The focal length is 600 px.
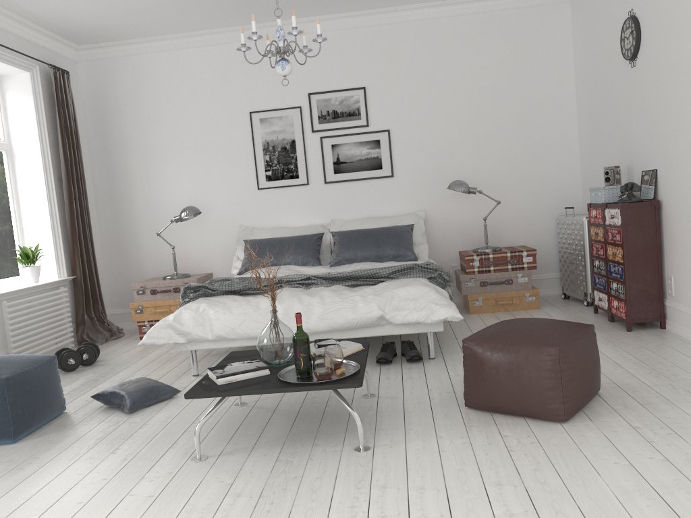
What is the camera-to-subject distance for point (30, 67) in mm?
5521

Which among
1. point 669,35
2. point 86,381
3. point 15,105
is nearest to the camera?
point 669,35

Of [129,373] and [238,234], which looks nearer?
[129,373]

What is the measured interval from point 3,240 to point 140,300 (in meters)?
1.32

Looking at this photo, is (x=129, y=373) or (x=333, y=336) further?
(x=129, y=373)

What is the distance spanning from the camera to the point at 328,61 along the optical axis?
6.13 meters

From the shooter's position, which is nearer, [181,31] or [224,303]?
[224,303]

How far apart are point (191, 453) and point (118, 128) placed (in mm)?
4553

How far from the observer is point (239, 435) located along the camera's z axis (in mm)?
3013

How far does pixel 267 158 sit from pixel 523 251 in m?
2.75

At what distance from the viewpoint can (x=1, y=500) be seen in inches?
99.3

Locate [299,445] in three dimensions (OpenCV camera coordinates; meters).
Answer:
(-0.22, 0.88, 2.81)

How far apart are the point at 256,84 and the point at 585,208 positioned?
3.58m

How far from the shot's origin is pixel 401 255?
5.56 meters

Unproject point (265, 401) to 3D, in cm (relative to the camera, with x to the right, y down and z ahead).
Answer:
(-47, 84, 352)

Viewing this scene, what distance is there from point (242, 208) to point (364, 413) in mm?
3661

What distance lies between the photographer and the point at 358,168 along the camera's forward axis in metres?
6.20

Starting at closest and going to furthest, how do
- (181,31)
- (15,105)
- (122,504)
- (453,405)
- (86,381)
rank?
1. (122,504)
2. (453,405)
3. (86,381)
4. (15,105)
5. (181,31)

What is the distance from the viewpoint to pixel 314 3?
564 cm

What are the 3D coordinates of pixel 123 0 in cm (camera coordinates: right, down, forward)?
(-189, -221, 511)

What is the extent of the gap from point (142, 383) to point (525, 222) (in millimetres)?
4088

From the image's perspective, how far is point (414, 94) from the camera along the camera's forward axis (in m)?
6.09

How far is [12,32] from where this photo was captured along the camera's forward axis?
5.26 metres
